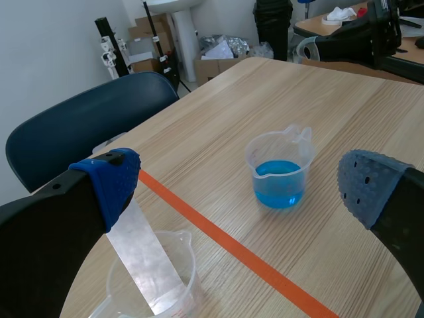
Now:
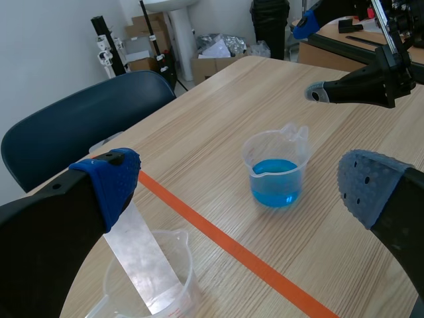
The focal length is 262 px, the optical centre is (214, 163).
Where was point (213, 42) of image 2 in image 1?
[216, 43]
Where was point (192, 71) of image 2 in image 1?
[195, 72]
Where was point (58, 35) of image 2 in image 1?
[62, 36]
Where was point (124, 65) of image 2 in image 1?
[127, 66]
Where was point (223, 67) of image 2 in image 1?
[226, 68]
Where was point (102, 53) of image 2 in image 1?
[105, 55]
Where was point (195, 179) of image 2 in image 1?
[198, 180]
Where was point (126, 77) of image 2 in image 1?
[129, 78]
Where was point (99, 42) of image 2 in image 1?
[102, 43]
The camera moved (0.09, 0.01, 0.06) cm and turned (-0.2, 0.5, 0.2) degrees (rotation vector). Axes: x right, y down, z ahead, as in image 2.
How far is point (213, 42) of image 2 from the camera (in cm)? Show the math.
Same point in image 1: (216, 43)
Lens distortion: small
Without the rotation = (216, 43) rotated by (0.2, -0.5, -0.2) degrees = (213, 42)
Shift in x = 213 − 213 = 0 px, too small to triangulate
Depth ≈ 214.9 cm
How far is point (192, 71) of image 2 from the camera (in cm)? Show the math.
Same point in image 1: (195, 72)
Lens distortion: small
Without the rotation = (195, 72) rotated by (0.2, -0.5, -0.2) degrees = (192, 71)
Shift in x = 192 − 192 = 0 px, too small to triangulate
Depth ≈ 226.0 cm
